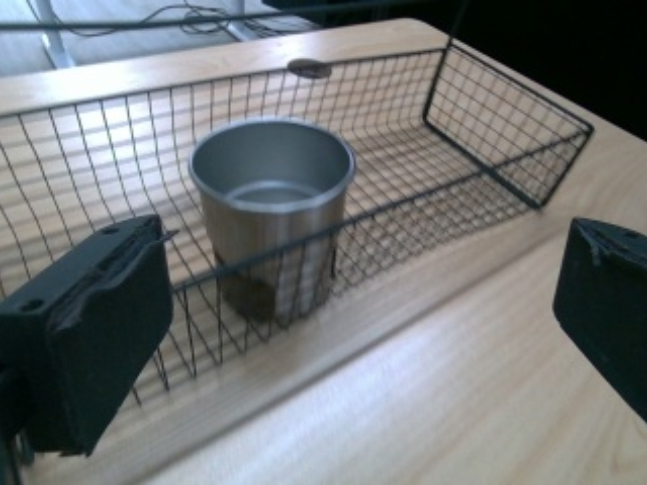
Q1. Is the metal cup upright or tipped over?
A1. upright

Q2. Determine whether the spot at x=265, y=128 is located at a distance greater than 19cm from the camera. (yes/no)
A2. yes

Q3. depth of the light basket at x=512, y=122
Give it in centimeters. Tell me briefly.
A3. 44.6cm.

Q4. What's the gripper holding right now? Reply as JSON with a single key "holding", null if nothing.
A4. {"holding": null}

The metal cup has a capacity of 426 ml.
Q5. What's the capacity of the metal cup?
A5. 426 ml

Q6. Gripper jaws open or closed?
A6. The gripper is open.

